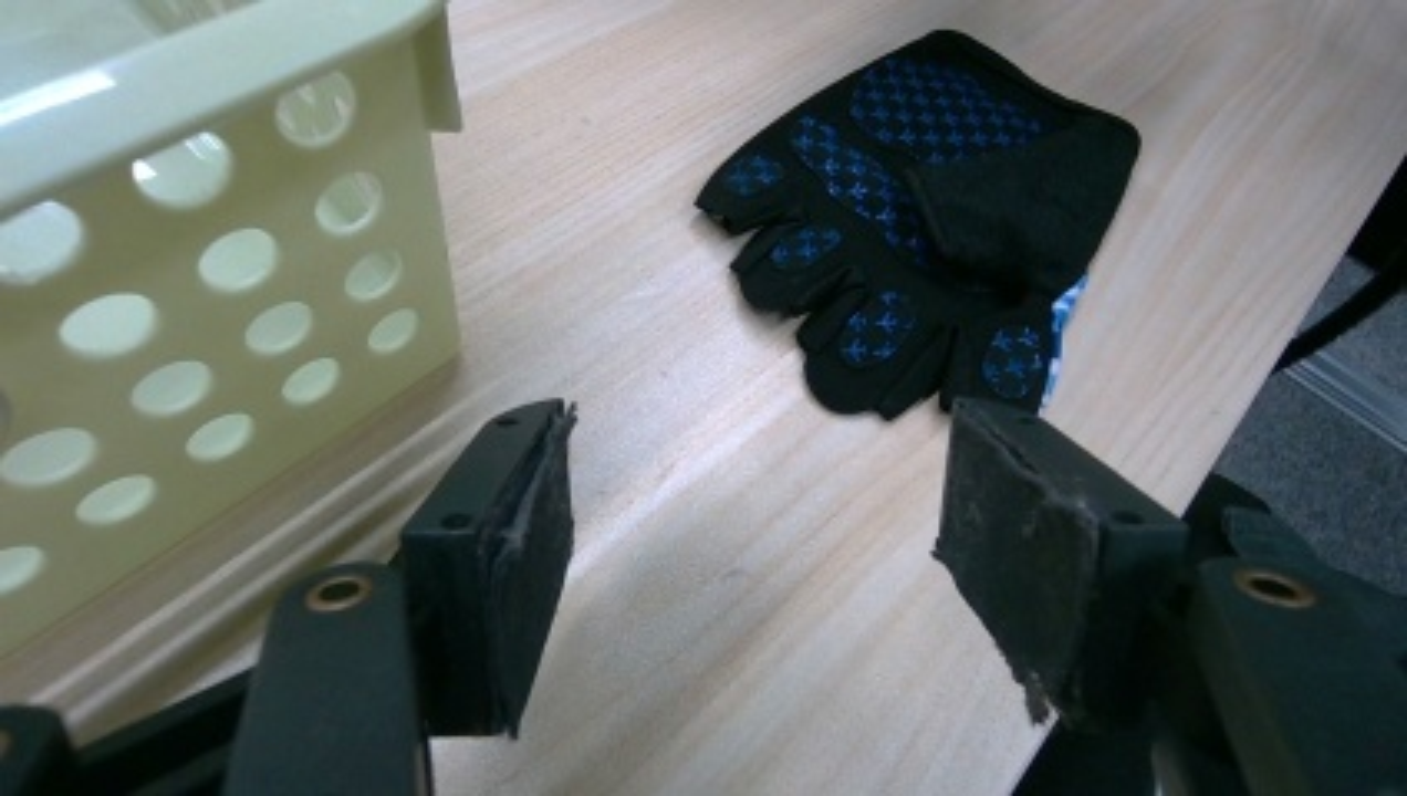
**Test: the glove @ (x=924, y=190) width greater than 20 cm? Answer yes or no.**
no

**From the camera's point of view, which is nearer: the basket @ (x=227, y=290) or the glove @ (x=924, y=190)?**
It's the basket.

